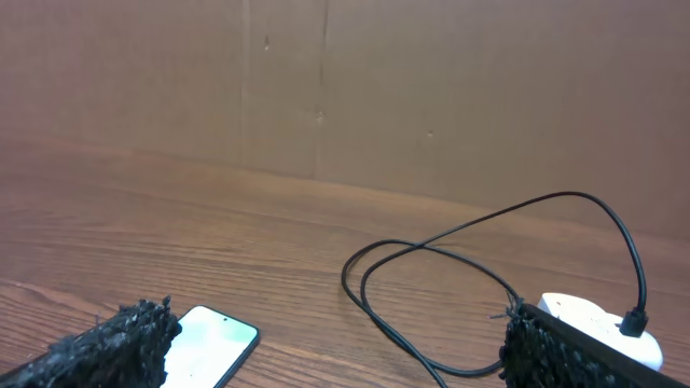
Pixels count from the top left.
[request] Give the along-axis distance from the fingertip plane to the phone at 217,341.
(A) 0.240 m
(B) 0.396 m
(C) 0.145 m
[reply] C
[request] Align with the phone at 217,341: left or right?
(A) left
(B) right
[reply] A
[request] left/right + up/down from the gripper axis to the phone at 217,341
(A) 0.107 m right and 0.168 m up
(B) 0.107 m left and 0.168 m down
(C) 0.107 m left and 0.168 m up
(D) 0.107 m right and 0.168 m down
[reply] B
